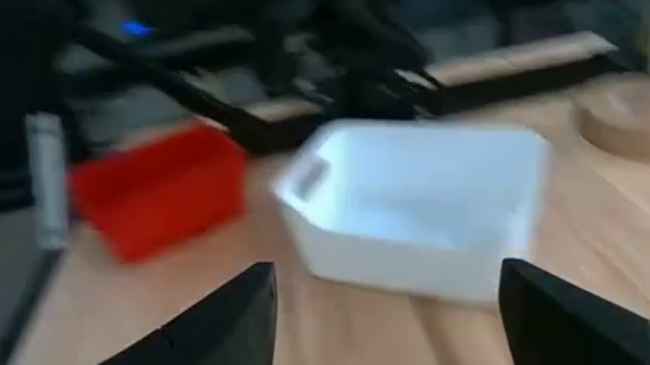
Of the two, the surface at <253, 198> and the surface at <359, 301>, which one is farther back?
(a) the surface at <359, 301>
(b) the surface at <253, 198>
=> b
Would you say the surface at <41, 61> or the surface at <567, 344> is farther from the camera?
(a) the surface at <567, 344>
(b) the surface at <41, 61>
=> b
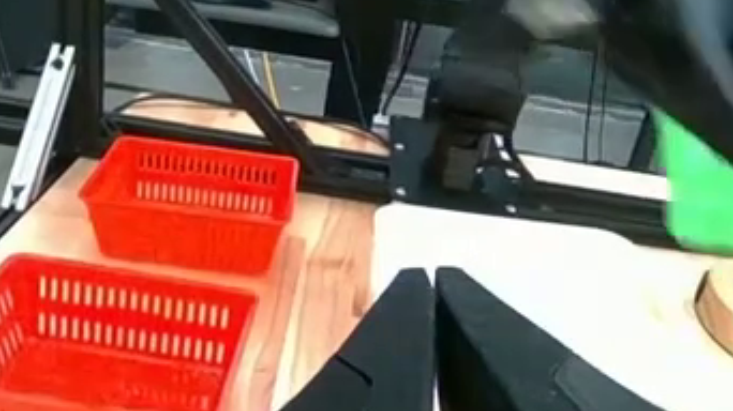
Of the two, the surface at <275, 18> and the surface at <669, 296>, which one is farther back?
(a) the surface at <275, 18>
(b) the surface at <669, 296>
=> a
Would you say the surface at <251, 345> or the surface at <238, 41> is farther from the camera?
(a) the surface at <251, 345>
(b) the surface at <238, 41>
=> b
